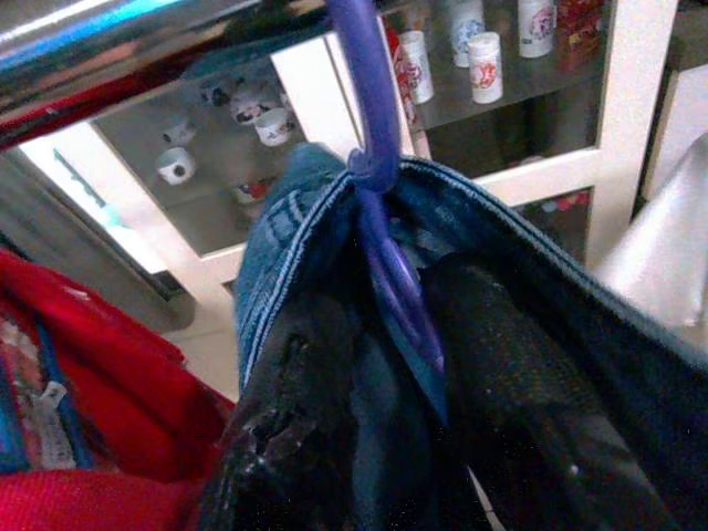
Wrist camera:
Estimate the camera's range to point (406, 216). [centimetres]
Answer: 10.1 centimetres
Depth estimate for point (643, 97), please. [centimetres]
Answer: 57.6 centimetres
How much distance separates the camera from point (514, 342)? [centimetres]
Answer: 6.2 centimetres
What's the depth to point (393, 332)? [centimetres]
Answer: 9.9 centimetres
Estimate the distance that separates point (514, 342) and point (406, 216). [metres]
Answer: 0.046 metres
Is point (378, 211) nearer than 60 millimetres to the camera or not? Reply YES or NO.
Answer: NO
